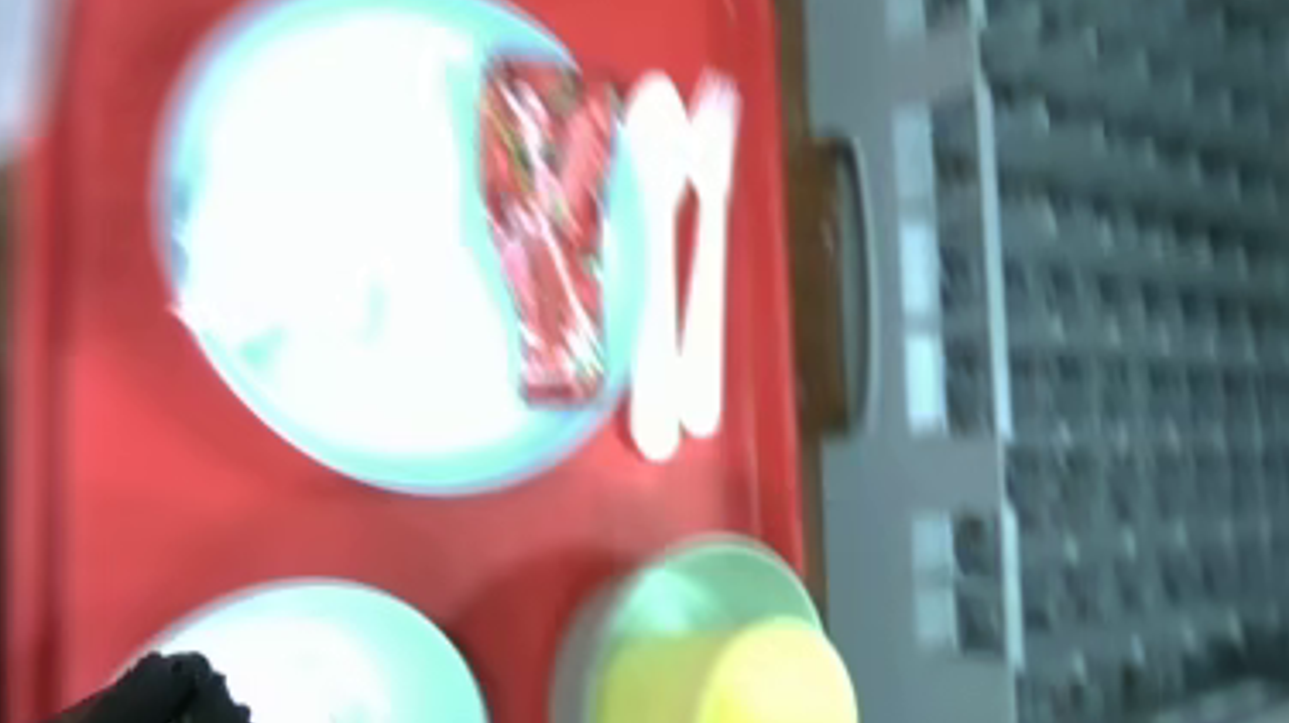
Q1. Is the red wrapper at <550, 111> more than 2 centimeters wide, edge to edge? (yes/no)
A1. Yes.

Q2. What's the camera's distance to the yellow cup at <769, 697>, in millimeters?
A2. 426 millimeters.

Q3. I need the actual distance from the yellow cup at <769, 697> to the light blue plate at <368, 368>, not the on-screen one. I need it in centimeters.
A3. 19.3 centimeters.

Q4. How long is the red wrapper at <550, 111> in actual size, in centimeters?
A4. 13.1 centimeters.

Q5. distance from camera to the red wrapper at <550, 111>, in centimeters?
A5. 43.2 centimeters.

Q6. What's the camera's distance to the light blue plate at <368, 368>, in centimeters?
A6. 38.7 centimeters.

